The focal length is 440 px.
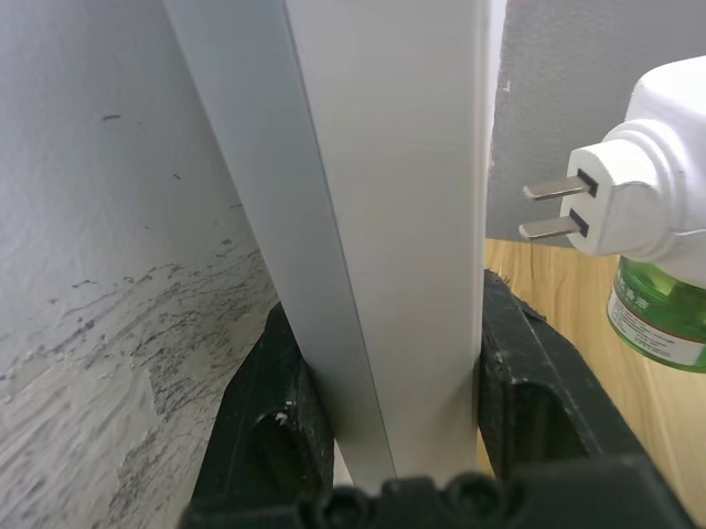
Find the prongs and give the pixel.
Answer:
[559, 189]

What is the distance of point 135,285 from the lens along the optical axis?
78mm

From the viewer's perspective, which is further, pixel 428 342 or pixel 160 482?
pixel 160 482

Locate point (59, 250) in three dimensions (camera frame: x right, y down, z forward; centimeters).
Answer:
(-4.7, -0.2, 6.7)

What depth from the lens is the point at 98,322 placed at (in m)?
0.07

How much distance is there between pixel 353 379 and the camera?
0.07m

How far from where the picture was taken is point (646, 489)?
0.05 m

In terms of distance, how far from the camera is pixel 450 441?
7.9 centimetres

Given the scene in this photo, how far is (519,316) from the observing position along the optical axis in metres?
0.07

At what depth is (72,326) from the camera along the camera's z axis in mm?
71

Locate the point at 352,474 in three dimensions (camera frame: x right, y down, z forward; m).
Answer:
(-0.001, 0.042, 0.087)

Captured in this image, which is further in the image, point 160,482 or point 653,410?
point 653,410

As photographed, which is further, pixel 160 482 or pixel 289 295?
pixel 160 482

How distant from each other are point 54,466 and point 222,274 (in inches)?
1.74

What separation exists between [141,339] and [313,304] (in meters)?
0.04

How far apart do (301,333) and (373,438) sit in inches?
1.07

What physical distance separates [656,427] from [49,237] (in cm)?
39.9

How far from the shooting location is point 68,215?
0.07m
